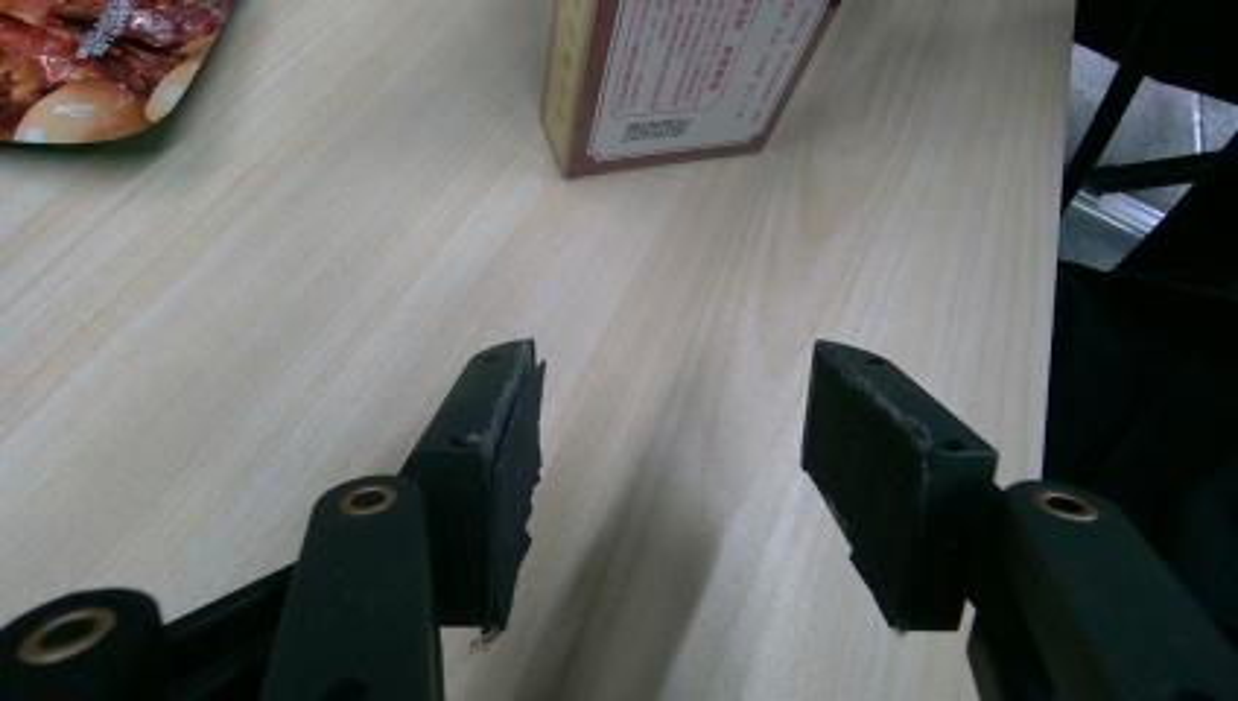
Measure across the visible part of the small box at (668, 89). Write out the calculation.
Actual size ≈ 6.0 cm
Endpoints: (547, 89), (792, 89)
Size in the image = 792 - 547 = 245 px
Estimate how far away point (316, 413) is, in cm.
11.9
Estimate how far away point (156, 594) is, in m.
0.101
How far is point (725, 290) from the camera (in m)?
0.151
